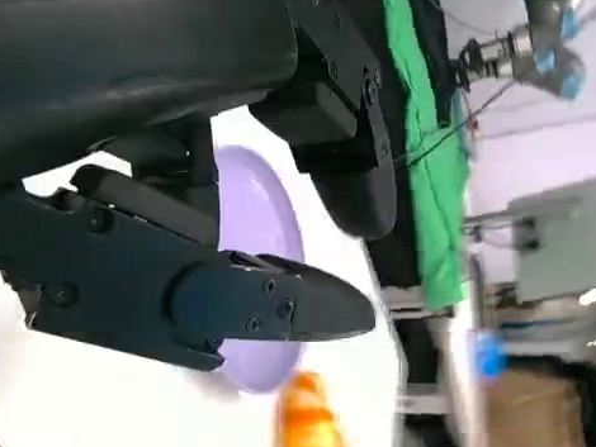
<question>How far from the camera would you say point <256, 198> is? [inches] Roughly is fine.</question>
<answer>Point <256, 198> appears at a camera distance of 18 in.</answer>
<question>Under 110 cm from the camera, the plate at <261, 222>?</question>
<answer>Yep</answer>
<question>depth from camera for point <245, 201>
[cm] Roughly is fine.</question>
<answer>The estimated depth of point <245, 201> from the camera is 43 cm.</answer>
